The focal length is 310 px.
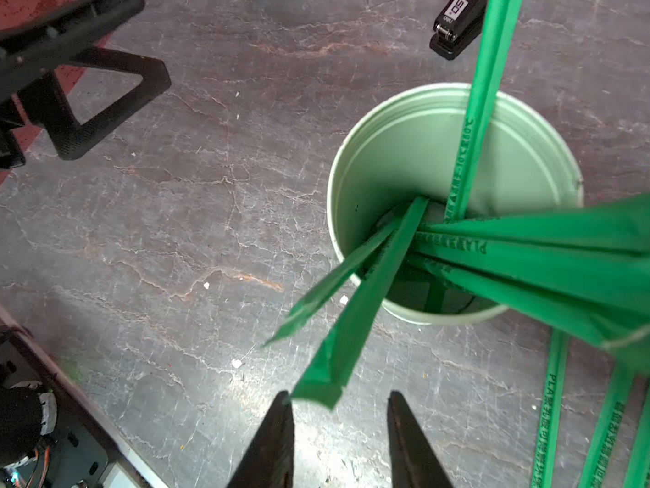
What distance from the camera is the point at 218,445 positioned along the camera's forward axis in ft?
0.944

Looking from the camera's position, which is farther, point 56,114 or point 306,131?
point 306,131

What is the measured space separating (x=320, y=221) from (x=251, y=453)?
0.808ft

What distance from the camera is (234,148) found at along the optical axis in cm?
35.4

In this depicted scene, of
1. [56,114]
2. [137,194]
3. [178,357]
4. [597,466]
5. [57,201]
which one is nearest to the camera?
[56,114]

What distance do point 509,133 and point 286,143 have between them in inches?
9.53

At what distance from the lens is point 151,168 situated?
1.233 ft

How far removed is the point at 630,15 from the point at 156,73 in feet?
1.402

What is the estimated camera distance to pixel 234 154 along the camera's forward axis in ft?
1.157

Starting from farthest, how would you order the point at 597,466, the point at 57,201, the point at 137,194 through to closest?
the point at 57,201
the point at 137,194
the point at 597,466

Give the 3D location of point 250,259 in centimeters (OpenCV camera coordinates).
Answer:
(-7.5, 1.4, 32.0)

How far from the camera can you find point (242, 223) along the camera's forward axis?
1.086ft

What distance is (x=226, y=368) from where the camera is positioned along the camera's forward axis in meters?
0.301

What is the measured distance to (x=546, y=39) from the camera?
0.295 metres

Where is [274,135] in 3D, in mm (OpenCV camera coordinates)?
(-55, -113, 346)

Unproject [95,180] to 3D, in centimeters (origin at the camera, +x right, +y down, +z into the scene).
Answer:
(-27.9, -7.3, 39.1)

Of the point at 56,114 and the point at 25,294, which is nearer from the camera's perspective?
the point at 56,114

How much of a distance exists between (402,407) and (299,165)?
27.6 centimetres

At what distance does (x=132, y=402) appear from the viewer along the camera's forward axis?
12.48 inches

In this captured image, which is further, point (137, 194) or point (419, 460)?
point (137, 194)

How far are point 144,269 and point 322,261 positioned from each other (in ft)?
0.652

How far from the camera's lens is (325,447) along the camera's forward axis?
0.266 meters

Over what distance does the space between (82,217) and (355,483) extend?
1.307 feet
